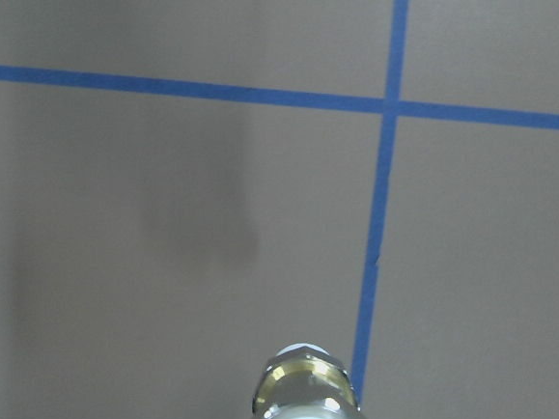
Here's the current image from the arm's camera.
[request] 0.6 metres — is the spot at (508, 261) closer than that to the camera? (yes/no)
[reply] yes
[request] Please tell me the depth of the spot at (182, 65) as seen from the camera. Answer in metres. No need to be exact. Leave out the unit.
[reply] 0.31
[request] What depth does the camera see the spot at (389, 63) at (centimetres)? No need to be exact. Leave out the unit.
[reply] 30
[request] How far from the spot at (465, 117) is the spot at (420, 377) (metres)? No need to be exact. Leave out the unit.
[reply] 0.18
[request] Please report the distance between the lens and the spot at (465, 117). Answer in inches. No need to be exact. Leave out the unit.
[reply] 12
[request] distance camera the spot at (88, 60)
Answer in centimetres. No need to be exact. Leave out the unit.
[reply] 31
